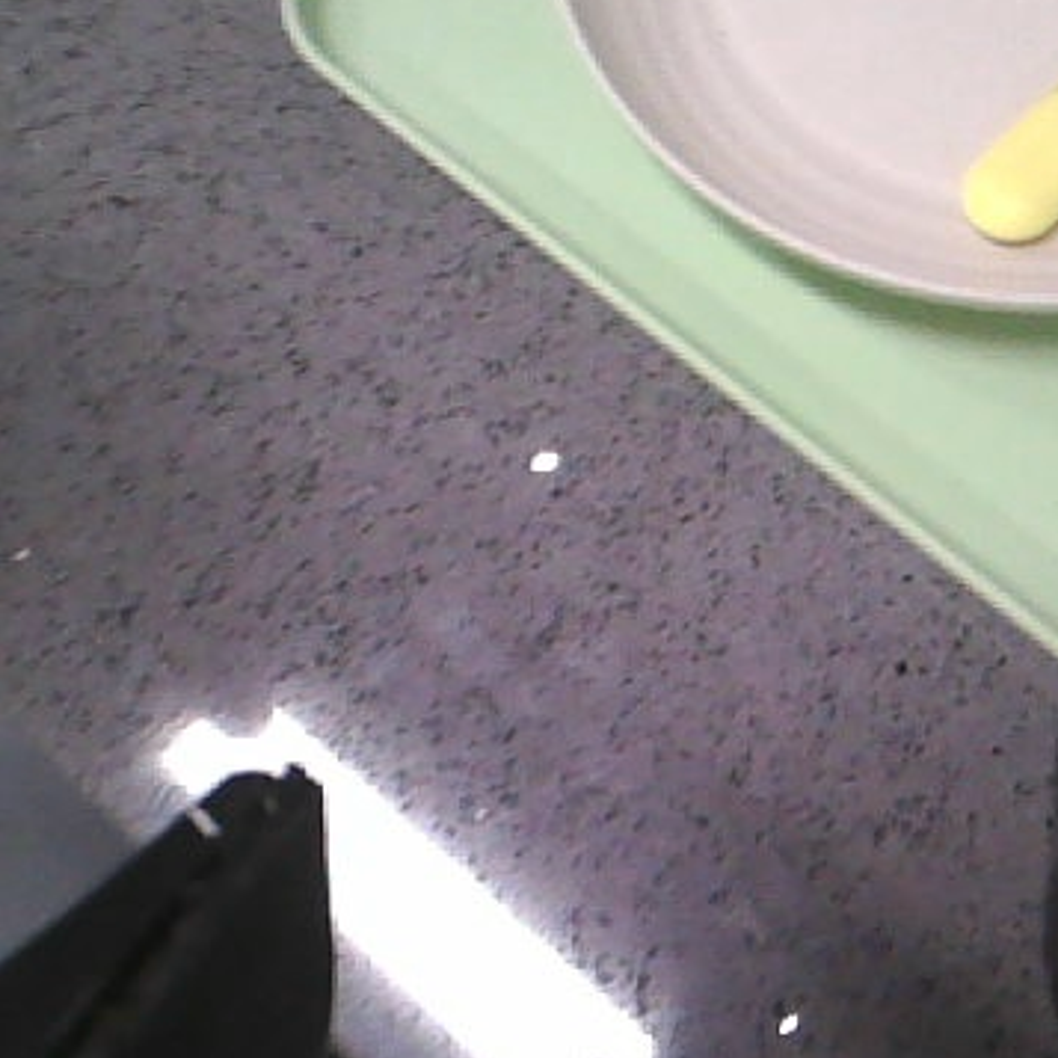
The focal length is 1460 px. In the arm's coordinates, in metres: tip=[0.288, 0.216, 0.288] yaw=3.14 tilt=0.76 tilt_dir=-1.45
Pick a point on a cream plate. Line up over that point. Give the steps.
Cream plate: at (822, 72)
Going straight down, the gripper lands at: (793, 982)
Error right in the image ~ 0.018 m
Error up in the image ~ 0.195 m
Image right, in the arm's axes = (cos(yaw), sin(yaw)) = (cos(3.14), sin(3.14)) = (-1.000, 0.002)
Image up, in the arm's axes = (-sin(yaw), cos(yaw)) = (-0.002, -1.000)
Move = error right * image right + error up * image up = 0.018 * (-1.000, 0.002) + 0.195 * (-0.002, -1.000) = (-0.018, -0.195) m
New position = tip + move = (0.288, 0.216) + (-0.018, -0.195) = (0.270, 0.021) m
Length of the move = sqrt((-0.018)**2 + (-0.195)**2) = 0.196 m
Lined up before moving (within 0.02 m)? 0.196 >= 0.02, so no
